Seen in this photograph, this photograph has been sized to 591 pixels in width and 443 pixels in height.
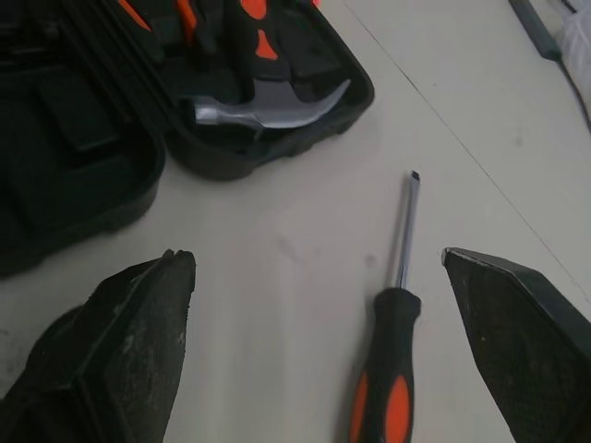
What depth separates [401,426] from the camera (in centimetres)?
15.1

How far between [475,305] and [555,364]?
0.03m

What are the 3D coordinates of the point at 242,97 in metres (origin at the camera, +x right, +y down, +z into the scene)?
(-0.031, -0.073, 0.213)

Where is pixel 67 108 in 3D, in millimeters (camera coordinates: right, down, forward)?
(-108, -54, 173)

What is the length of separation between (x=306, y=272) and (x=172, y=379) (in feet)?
0.40

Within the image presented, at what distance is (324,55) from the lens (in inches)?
9.86

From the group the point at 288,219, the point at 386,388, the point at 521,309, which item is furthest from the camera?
the point at 288,219

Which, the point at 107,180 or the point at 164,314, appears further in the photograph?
the point at 107,180

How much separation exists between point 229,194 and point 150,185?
5.2 cm

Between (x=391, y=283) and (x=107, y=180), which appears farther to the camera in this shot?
(x=391, y=283)

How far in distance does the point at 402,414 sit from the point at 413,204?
13.4cm

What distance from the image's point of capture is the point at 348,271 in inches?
8.03

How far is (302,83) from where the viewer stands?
231 mm

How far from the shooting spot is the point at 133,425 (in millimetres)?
59

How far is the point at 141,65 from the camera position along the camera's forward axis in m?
0.18

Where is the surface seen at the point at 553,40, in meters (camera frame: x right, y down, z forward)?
(0.314, -0.221, 0.436)

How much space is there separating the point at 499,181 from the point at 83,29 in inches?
11.86

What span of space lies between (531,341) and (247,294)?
13.1 cm

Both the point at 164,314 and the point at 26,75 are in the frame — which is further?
the point at 26,75

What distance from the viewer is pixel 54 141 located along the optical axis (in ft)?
0.56

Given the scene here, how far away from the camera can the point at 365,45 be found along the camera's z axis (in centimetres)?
31.3

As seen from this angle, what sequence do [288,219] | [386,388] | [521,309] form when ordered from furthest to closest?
1. [288,219]
2. [386,388]
3. [521,309]

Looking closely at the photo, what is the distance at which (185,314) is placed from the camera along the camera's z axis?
0.301ft
